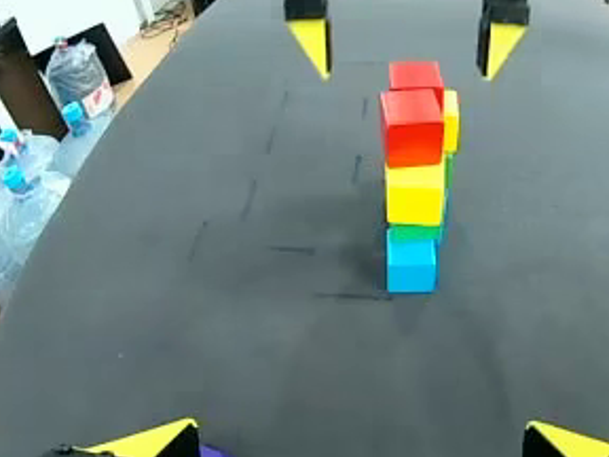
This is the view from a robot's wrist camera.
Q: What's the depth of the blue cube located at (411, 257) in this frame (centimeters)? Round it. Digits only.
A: 27
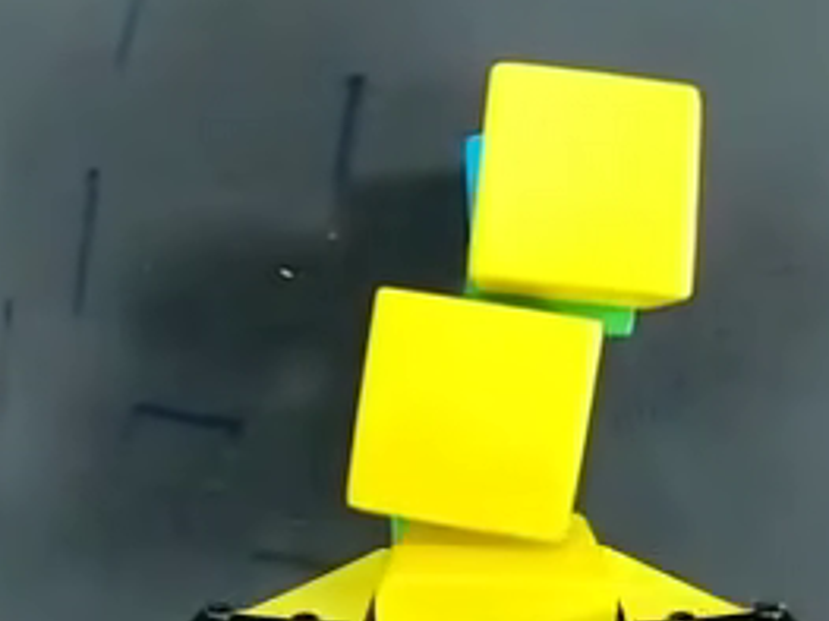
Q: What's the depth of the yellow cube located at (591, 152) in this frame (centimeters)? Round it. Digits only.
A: 9
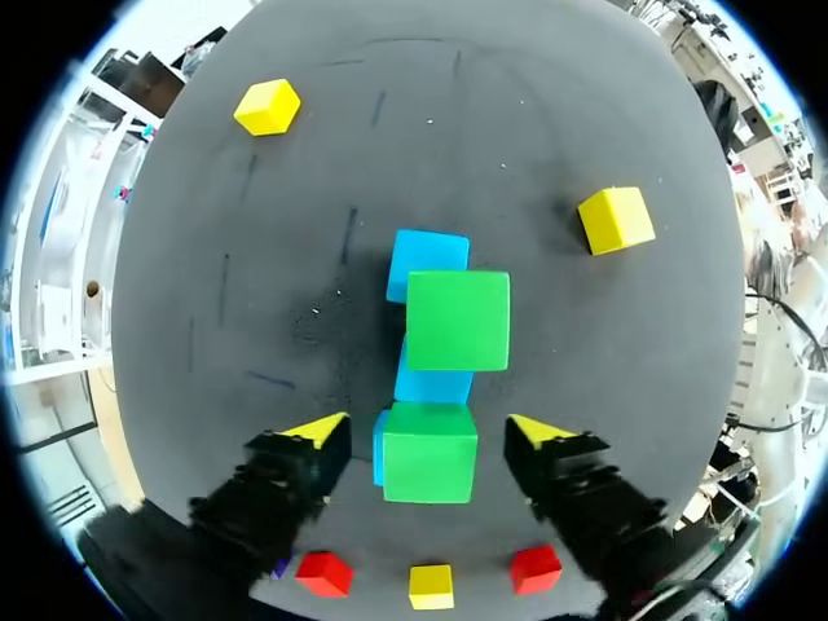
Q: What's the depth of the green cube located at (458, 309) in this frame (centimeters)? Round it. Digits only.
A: 8
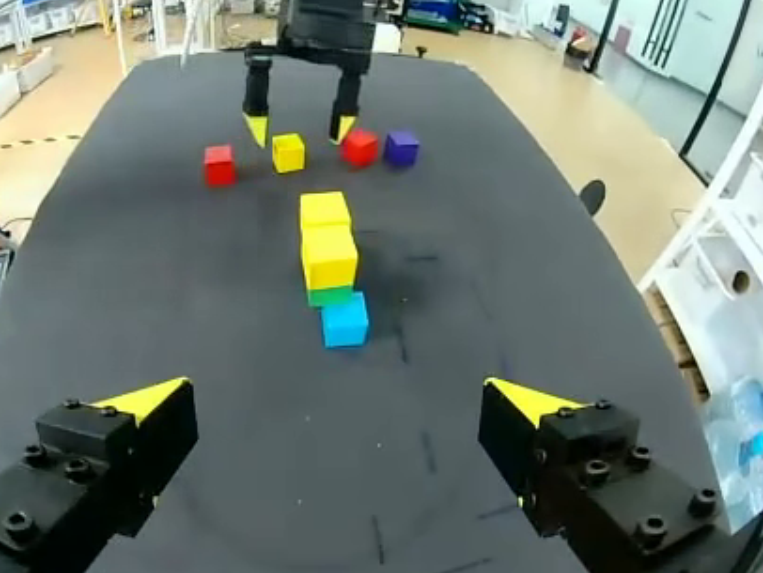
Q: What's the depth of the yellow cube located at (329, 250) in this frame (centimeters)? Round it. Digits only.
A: 24
